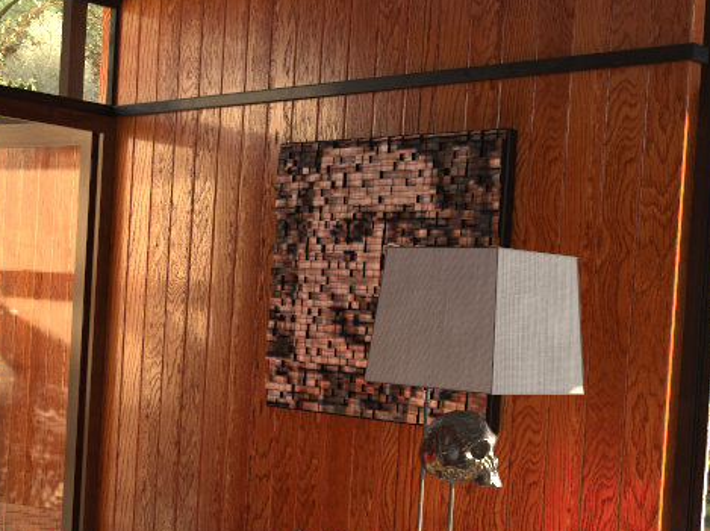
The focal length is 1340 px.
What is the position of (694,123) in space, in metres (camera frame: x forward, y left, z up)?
(3.59, -0.88, 0.37)

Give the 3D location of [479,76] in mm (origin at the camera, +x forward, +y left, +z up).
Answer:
(3982, -358, 547)

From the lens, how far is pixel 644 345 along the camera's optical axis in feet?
11.8

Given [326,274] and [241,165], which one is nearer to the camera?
[326,274]

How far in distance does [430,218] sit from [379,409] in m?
0.60

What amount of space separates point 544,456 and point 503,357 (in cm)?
131

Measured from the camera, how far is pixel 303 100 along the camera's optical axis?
14.7 feet

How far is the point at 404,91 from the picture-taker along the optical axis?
419 centimetres

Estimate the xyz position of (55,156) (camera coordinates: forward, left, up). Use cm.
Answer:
(524, 117, 43)

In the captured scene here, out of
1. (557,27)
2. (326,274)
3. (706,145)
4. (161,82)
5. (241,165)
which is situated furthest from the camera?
(161,82)

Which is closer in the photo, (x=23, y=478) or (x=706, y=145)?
(x=706, y=145)

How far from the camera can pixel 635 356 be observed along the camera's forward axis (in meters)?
3.60

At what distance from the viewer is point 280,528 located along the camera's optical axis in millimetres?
4419

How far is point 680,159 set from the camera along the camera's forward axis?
3.56m

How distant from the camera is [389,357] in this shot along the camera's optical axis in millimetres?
2671

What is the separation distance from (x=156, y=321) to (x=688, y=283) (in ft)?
6.83

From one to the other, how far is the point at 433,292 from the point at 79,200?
2.82 metres

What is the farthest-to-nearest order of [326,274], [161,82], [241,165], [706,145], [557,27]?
[161,82] → [241,165] → [326,274] → [557,27] → [706,145]

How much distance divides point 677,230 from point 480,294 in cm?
117

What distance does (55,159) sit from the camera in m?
5.24

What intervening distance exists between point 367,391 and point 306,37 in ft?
3.98

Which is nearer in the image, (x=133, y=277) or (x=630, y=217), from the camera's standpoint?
(x=630, y=217)

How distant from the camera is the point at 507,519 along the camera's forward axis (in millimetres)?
3825
